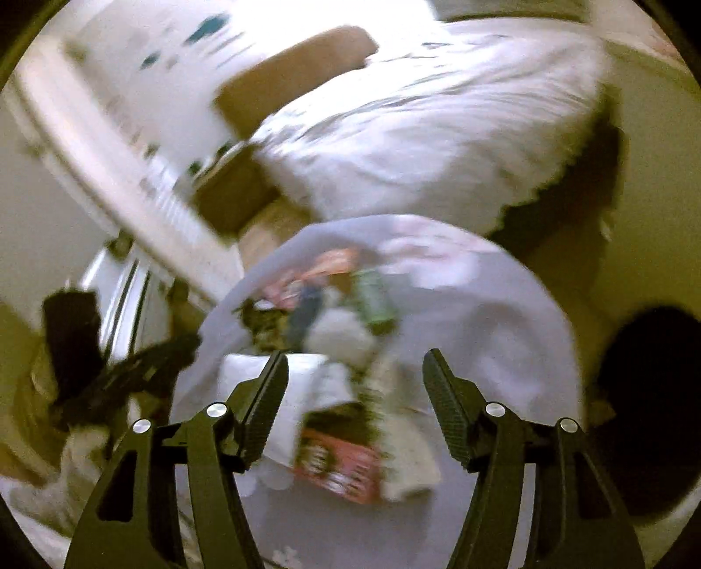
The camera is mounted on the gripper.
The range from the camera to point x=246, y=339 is 39.4 cm.
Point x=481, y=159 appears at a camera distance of 50.1 cm.
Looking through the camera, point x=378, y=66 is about 168.2 cm away.
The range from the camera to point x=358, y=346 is 25.1 cm.
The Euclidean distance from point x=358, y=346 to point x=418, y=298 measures 8.9 cm.
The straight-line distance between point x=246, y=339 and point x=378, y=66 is 239.7 cm.
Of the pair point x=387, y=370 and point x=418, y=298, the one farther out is point x=418, y=298.
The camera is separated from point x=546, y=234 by 78.0 cm.
